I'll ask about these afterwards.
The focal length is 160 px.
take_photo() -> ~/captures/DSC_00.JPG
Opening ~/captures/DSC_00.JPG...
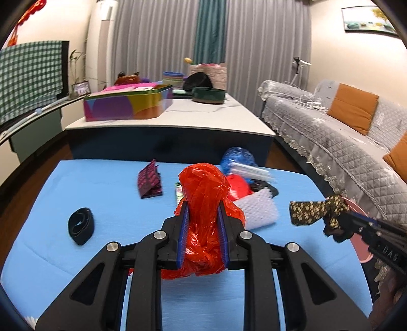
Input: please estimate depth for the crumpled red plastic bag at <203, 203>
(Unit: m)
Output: It's about 0.104m away.
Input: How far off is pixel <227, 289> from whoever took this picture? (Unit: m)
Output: Around 0.151m.
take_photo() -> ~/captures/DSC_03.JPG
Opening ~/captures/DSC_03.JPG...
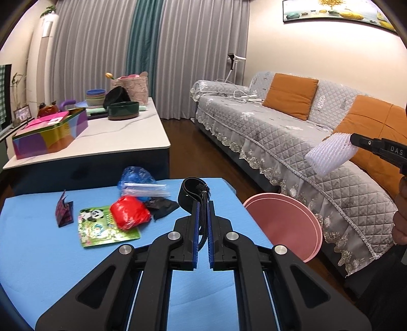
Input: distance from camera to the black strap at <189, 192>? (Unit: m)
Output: I'd estimate 0.131m.
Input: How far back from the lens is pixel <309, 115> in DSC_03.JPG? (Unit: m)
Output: The depth is 1.038m.
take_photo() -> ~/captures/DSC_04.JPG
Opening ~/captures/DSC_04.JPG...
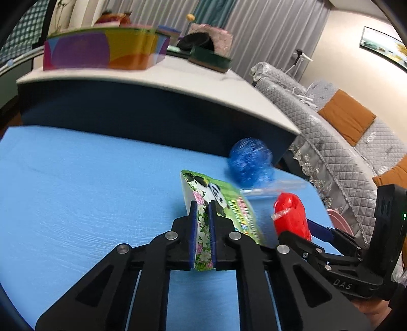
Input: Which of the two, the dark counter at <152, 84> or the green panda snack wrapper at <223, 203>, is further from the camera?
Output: The dark counter is more distant.
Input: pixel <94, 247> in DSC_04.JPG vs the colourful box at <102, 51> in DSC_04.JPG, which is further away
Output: The farther one is the colourful box at <102, 51> in DSC_04.JPG.
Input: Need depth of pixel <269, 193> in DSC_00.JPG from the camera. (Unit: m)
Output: Roughly 0.246m.
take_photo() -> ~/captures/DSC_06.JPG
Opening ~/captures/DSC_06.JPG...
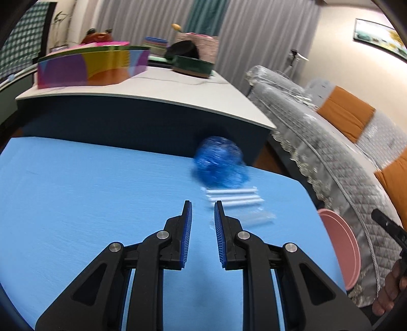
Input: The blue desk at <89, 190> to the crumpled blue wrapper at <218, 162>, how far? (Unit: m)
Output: I get 0.190m.
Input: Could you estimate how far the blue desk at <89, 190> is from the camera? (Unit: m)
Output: The camera is 0.169m from the blue desk at <89, 190>.
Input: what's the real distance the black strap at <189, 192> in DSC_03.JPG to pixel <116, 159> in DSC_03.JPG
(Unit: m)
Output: The distance is about 0.266m.
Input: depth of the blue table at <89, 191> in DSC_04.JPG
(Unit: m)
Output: It's roughly 0.147m from the lens.
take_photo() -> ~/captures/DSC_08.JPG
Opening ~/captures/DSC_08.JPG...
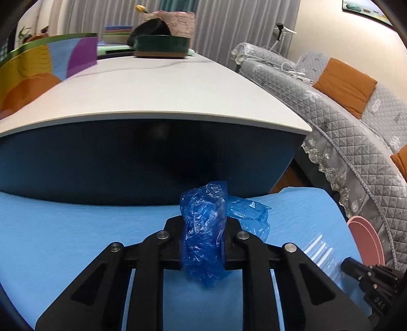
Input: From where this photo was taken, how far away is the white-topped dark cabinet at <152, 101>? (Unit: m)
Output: Looks like 0.091m.
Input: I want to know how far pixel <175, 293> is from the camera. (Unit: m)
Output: 0.090m or so.
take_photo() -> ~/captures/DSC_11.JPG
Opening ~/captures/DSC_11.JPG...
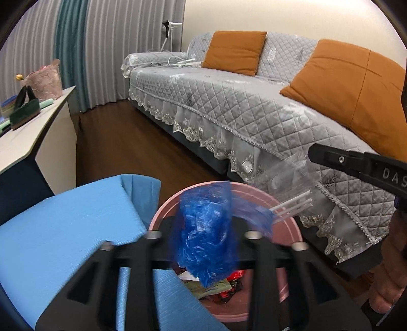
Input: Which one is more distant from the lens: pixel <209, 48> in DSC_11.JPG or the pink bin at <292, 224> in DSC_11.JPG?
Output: Probably pixel <209, 48> in DSC_11.JPG.
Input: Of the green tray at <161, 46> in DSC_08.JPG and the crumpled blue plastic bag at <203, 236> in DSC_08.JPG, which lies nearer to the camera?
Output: The crumpled blue plastic bag is closest.
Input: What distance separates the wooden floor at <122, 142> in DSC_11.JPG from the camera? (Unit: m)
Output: About 0.915m from the camera.
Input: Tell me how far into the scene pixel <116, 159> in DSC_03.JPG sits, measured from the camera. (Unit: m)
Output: 0.317m, roughly.
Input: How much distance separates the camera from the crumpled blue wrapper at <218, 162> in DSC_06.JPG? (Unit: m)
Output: Looks like 0.226m.
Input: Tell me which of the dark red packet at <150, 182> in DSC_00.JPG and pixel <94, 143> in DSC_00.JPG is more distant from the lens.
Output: I think pixel <94, 143> in DSC_00.JPG.
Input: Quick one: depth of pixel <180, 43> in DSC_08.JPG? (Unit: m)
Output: Pixel <180, 43> in DSC_08.JPG sits about 0.287m away.
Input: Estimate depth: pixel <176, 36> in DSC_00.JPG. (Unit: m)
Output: Around 1.508m.
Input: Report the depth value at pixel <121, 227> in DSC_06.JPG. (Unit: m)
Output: 0.152m or so.
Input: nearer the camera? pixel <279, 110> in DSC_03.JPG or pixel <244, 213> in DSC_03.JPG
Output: Pixel <244, 213> in DSC_03.JPG is the nearer one.
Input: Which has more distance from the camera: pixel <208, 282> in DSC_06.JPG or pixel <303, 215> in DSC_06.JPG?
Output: The farther one is pixel <303, 215> in DSC_06.JPG.
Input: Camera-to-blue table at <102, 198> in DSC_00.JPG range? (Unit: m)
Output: It's 0.257m away.
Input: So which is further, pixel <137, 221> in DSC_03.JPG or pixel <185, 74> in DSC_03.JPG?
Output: My answer is pixel <185, 74> in DSC_03.JPG.
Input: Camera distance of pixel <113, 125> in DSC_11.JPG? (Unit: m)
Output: 1.110m from the camera.
